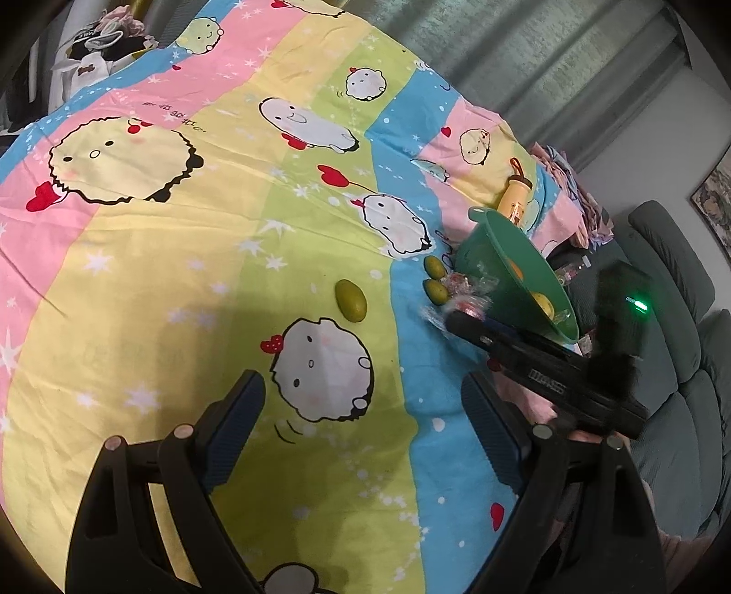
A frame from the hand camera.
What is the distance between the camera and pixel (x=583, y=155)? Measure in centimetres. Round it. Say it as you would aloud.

one hundred five centimetres

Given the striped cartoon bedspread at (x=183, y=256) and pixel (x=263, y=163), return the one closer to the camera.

the striped cartoon bedspread at (x=183, y=256)

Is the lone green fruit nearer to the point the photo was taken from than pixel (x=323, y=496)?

no

